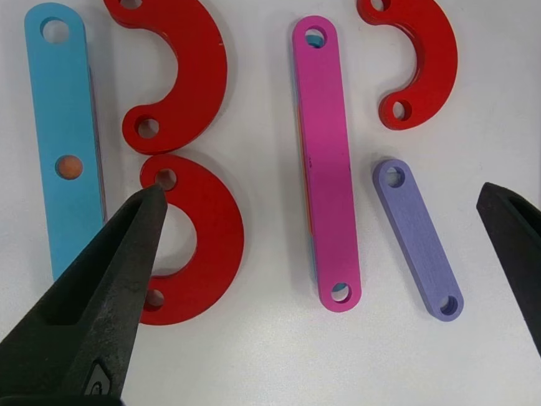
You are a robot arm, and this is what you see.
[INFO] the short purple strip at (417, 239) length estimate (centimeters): 8.8
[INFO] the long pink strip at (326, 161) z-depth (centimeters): 18.2
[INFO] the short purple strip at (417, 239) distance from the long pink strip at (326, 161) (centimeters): 6.0
